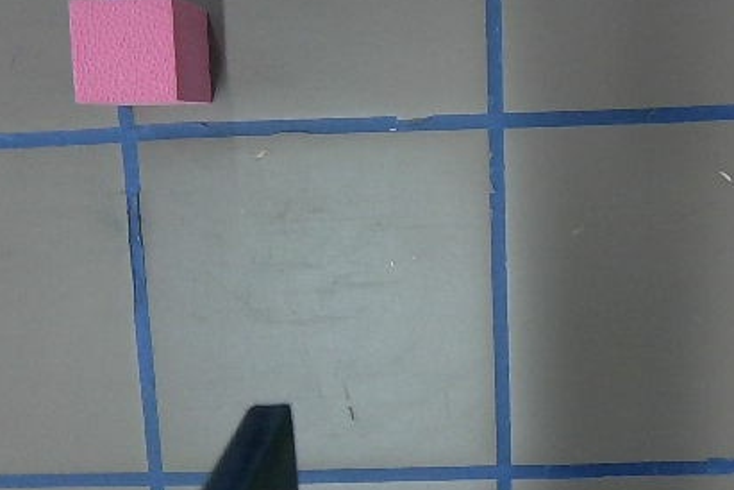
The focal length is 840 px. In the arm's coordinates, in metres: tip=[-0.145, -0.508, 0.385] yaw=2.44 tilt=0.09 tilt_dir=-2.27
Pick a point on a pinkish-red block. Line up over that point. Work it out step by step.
Pinkish-red block: pixel (140, 50)
Going straight down, the gripper lands at: (516, 204)
Offset right in the picture ≈ -0.213 m
Offset up in the picture ≈ 0.097 m
Picture right, in the arm's axes = (cos(yaw), sin(yaw)) = (cos(2.44), sin(2.44)) = (-0.764, 0.645)
Picture up, in the arm's axes = (-sin(yaw), cos(yaw)) = (-0.645, -0.764)
Move = offset right × picture right + offset up × picture up = -0.213 × (-0.764, 0.645) + 0.097 × (-0.645, -0.764) = (0.100, -0.211) m
Goal = tip + move = (-0.145, -0.508) + (0.100, -0.211) = (-0.045, -0.719) m
Length of the move = √(0.100² + (-0.211)²) = 0.233 m
Lined up before the move (within 0.02 m)? 0.233 ≥ 0.02, so no
